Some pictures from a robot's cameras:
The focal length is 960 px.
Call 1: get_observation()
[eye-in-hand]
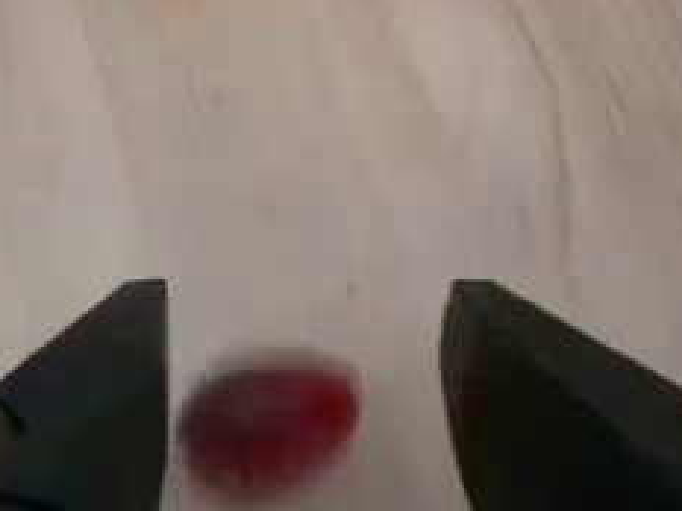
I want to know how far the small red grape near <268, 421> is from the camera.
Somewhere near 12.2 cm.
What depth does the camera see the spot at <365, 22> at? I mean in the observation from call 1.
It's 14.4 cm away.
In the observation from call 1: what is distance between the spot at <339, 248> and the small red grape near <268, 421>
That's roughly 2.6 cm.
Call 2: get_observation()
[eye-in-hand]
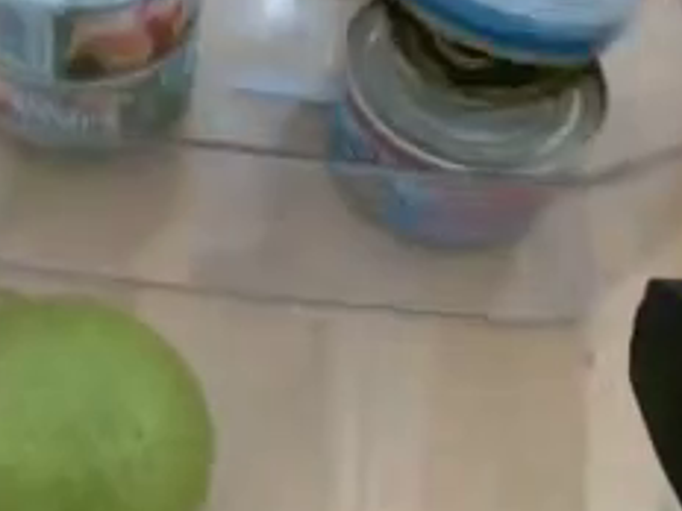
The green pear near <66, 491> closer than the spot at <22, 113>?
yes
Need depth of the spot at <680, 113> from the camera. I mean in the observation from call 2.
37.5 cm or so.
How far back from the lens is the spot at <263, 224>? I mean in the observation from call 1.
Looks like 13.2 cm.
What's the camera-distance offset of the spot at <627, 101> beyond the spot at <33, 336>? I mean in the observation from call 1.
About 2.4 cm further away.
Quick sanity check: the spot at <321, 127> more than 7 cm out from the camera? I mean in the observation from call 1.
yes
